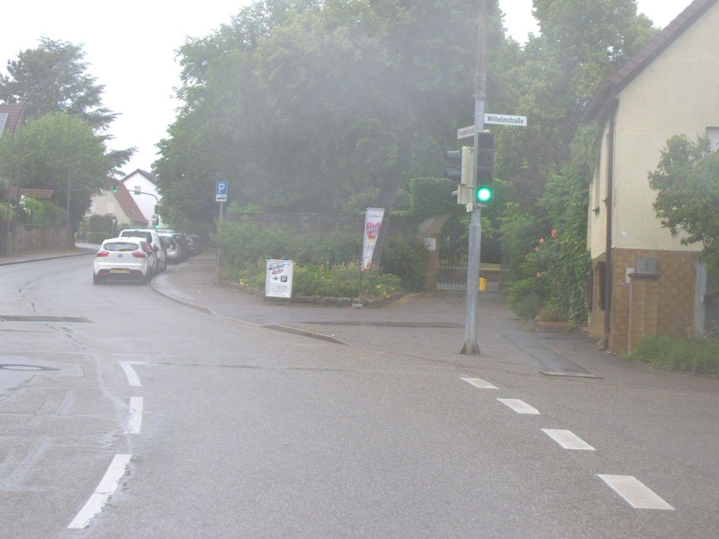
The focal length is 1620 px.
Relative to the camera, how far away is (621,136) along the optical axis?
29.1 meters

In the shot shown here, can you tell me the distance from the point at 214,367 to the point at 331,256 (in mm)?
26277

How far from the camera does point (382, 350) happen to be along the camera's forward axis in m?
25.2

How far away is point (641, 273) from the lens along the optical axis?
26.8 meters

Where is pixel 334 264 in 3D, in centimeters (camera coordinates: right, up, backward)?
(-65, 13, -4302)

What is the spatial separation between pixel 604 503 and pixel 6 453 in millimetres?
4251

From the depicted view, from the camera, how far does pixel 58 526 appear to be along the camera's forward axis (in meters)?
8.74

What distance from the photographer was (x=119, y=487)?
33.4ft

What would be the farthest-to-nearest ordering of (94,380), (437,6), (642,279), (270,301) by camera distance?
1. (437,6)
2. (270,301)
3. (642,279)
4. (94,380)

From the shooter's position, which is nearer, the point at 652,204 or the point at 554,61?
the point at 652,204

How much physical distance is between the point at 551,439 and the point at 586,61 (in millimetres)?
47406

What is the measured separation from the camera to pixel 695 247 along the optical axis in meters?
26.7

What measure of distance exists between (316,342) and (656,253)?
5787 mm

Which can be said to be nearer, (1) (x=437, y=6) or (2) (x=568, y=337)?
(2) (x=568, y=337)

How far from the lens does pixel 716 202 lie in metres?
23.2

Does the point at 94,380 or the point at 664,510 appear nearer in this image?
the point at 664,510

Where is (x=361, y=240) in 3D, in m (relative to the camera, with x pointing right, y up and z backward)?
(0.06, 0.81, -46.19)

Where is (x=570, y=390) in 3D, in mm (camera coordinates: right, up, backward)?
(2527, -1442, -19467)

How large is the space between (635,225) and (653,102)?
205 cm

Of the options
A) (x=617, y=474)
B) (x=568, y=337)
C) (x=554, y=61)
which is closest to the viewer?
(x=617, y=474)

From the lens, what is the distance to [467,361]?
23.2 meters

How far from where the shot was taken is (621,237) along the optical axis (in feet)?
93.5

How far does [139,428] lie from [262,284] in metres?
30.8
